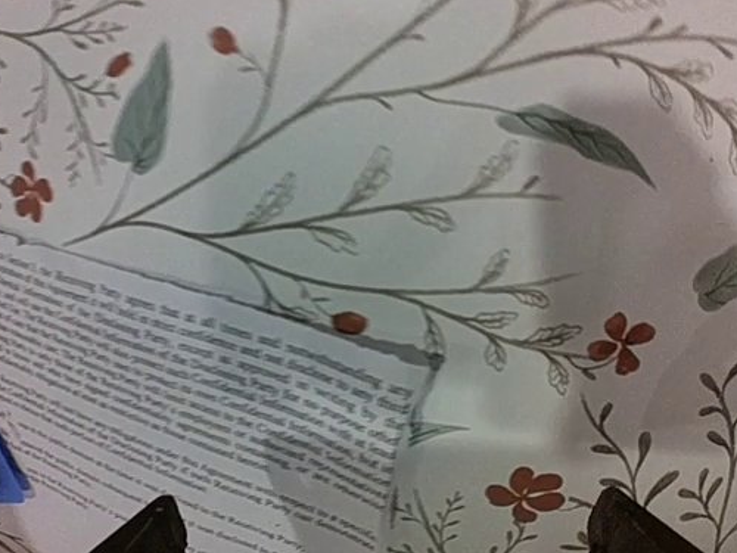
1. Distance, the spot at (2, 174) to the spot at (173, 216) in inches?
Best guess: 2.7 inches.
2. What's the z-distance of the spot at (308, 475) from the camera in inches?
5.0 inches from the camera.
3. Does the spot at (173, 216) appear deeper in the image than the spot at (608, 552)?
Yes
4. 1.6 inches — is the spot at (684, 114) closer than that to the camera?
No
